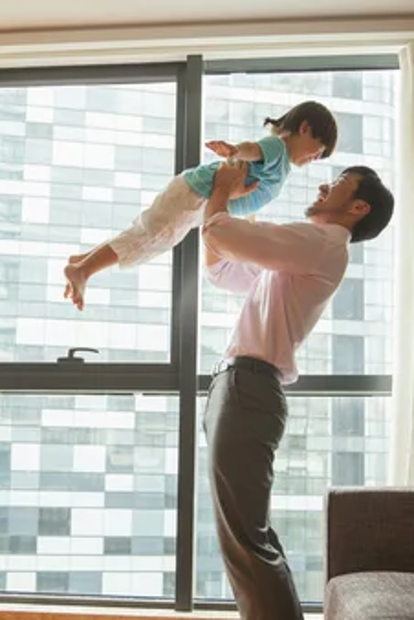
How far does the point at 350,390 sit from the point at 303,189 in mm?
799

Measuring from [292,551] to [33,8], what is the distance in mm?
2165

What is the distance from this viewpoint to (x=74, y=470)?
306 cm

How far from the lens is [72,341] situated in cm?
316

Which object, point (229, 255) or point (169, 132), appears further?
point (169, 132)

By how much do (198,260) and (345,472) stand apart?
957 mm

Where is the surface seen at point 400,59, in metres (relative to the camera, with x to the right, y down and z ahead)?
(0.70, -0.90, 3.04)

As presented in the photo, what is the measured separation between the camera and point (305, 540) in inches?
115

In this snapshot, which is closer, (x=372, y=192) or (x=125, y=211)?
(x=372, y=192)

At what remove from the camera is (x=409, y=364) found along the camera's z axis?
2.78 meters

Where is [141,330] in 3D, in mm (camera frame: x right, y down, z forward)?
(-252, 80, 3142)

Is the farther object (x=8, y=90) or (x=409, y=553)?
(x=8, y=90)

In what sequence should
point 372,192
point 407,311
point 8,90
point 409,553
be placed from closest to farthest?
point 409,553 → point 372,192 → point 407,311 → point 8,90

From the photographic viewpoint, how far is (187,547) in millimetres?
2873

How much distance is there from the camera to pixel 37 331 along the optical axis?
3.18 m

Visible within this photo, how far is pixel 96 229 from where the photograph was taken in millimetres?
3256

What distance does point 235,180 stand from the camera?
2289 mm

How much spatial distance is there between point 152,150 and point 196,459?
4.05 ft

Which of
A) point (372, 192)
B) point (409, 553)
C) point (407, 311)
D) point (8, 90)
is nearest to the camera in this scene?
point (409, 553)

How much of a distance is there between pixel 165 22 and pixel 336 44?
0.63 metres

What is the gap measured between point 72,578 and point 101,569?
0.40ft

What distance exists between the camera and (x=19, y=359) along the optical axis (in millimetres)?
3149

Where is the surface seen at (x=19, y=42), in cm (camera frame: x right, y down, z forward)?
(-70, -99, 312)
